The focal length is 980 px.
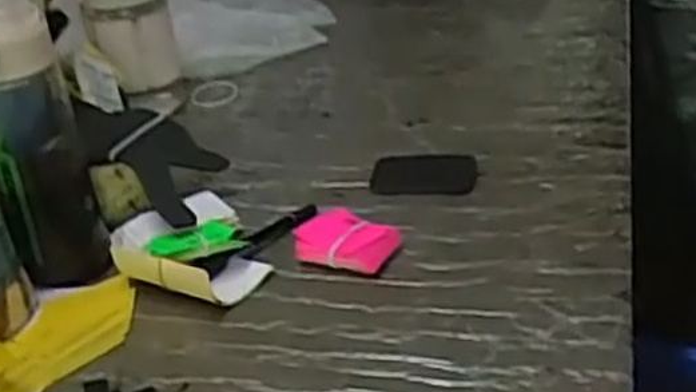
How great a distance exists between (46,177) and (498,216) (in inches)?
13.77

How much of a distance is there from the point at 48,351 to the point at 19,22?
22.1 cm

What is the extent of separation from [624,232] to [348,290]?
210mm

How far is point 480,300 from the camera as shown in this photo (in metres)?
0.667

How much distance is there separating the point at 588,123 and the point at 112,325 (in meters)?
0.466

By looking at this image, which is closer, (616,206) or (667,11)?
(616,206)

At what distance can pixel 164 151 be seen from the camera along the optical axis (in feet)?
2.626

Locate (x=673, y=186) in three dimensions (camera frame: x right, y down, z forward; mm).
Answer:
(535, -15, 1615)

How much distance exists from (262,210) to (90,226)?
13.8cm

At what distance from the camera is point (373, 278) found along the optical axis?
71.0cm

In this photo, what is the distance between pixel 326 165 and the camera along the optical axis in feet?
2.841

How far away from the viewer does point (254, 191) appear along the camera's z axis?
83.7 cm

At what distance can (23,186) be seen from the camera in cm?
68.9

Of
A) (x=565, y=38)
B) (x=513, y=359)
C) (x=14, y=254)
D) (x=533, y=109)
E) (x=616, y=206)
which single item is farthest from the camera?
(x=565, y=38)

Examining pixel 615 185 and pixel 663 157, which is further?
pixel 663 157

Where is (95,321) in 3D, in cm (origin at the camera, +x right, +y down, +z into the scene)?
(-17.6, 8.8, 68.2)

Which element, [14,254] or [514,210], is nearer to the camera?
[14,254]

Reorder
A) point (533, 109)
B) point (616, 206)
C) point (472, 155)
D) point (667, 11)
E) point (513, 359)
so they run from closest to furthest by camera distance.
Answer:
point (513, 359) < point (616, 206) < point (472, 155) < point (533, 109) < point (667, 11)

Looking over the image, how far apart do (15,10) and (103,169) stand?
0.489ft

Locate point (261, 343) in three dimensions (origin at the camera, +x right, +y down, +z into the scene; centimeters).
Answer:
(-5.8, 9.8, 65.3)

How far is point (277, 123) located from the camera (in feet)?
3.182

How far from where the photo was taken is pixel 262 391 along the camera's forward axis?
1.991 ft

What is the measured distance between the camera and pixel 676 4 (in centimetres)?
147.1
